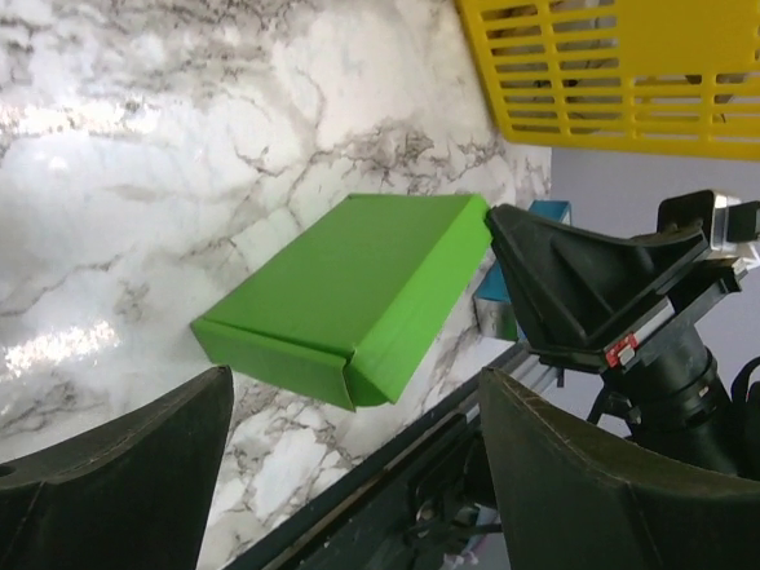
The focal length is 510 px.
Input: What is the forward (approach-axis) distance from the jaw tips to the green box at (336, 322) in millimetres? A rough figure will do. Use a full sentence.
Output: Along the tool axis, the green box sits beyond the tool tip by 40 mm.
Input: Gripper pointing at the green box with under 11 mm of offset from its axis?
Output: No
